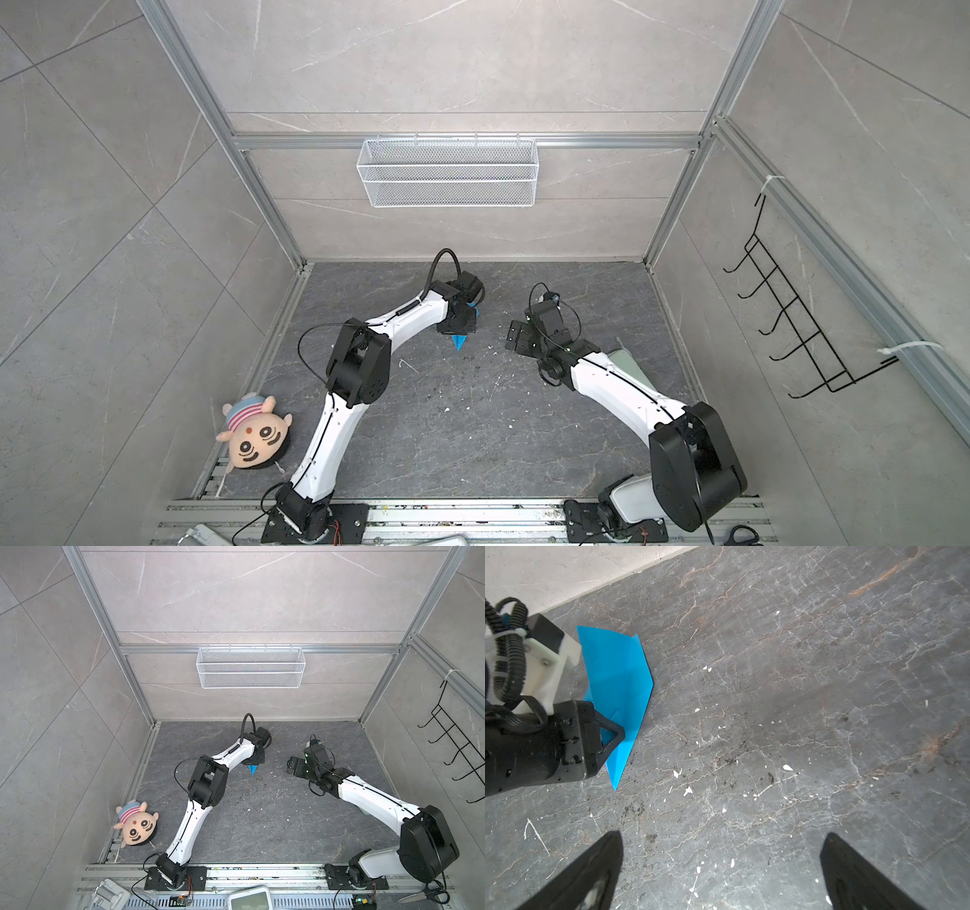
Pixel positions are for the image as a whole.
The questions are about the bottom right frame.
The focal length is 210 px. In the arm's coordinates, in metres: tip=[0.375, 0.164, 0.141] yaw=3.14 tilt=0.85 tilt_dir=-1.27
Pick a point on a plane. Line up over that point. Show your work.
Plane: at (621, 678)
Going straight down, the gripper lands at: (762, 817)
Offset right in the picture ≈ -0.182 m
Offset up in the picture ≈ 0.168 m
Picture right, in the arm's axes = (cos(yaw), sin(yaw)) = (cos(3.14), sin(3.14)) = (-1.000, 0.002)
Picture up, in the arm's axes = (-sin(yaw), cos(yaw)) = (-0.002, -1.000)
Move = offset right × picture right + offset up × picture up = -0.182 × (-1.000, 0.002) + 0.168 × (-0.002, -1.000) = (0.182, -0.168) m
Target = tip + move = (0.375, 0.164) + (0.182, -0.168) = (0.557, -0.004) m
Distance to move = √(0.182² + (-0.168)²) = 0.248 m
Lined up to begin with (within 0.02 m)? 0.248 ≥ 0.02, so no
